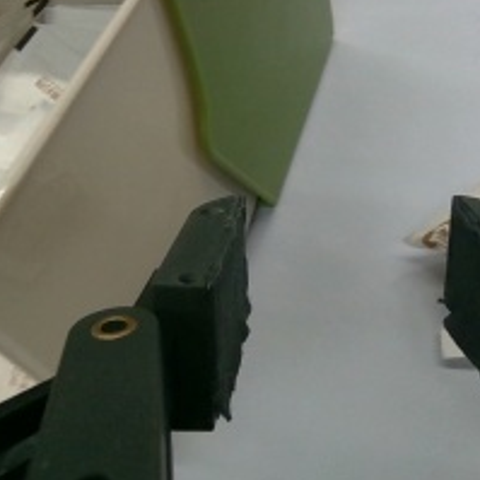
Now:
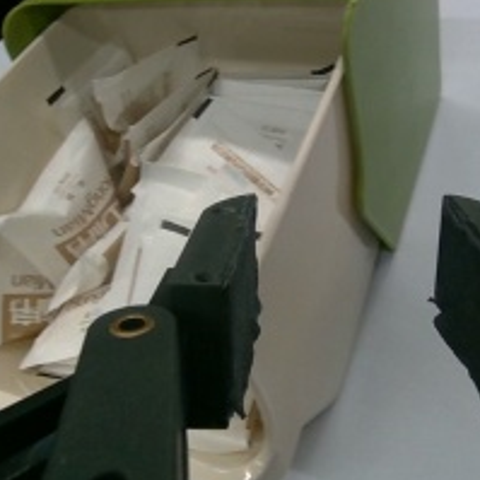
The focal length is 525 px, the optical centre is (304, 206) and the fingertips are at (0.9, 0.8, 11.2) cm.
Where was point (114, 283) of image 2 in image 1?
out of view
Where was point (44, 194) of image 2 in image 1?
out of view
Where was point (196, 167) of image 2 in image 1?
[15, 108]
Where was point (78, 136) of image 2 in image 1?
out of view
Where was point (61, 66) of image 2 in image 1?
out of view
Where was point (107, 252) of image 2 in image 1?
out of view
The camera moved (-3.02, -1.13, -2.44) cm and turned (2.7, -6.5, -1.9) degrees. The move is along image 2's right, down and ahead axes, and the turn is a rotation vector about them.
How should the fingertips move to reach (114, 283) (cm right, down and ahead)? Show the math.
Match in image 1: out of view, so can't triangulate
Depth ≈ 18.5 cm
Right of the camera = (x − centre x) × depth ÷ focal length = (114 − 304) × 18.5 ÷ 525 = -6.7 cm
Down from the camera = (y − centre y) × depth ÷ focal length = (283 − 206) × 18.5 ÷ 525 = 2.7 cm
From the fingertips = (right, down, depth) − fingertips = (-6.7, 2.7, 18.5) − (0.9, 0.8, 11.2) = (-7.6, 1.9, 7.3) cm
Between the fingers? no
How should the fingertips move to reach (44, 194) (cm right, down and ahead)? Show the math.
Match in image 1: out of view, so can't triangulate
Depth ≈ 21.0 cm
Right of the camera = (x − centre x) × depth ÷ focal length = (44 − 304) × 21.0 ÷ 525 = -10.4 cm
Down from the camera = (y − centre y) × depth ÷ focal length = (194 − 206) × 21.0 ÷ 525 = -0.5 cm
From the fingertips = (right, down, depth) − fingertips = (-10.4, -0.5, 21.0) − (0.9, 0.8, 11.2) = (-11.3, -1.3, 9.8) cm
Between the fingers? no
